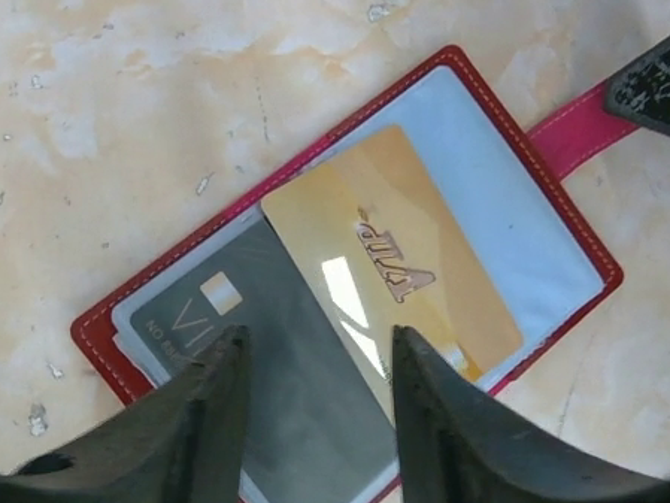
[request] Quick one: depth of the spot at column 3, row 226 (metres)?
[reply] 0.189 meters
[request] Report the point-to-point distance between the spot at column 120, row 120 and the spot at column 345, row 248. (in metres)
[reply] 0.081 meters
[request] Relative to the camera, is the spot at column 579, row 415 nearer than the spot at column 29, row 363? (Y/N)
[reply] N
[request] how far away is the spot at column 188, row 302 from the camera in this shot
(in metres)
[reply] 0.188 meters
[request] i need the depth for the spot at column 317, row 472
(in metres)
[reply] 0.195 meters
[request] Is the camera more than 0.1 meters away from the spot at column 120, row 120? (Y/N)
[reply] Y
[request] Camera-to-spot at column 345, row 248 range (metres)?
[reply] 0.201 meters
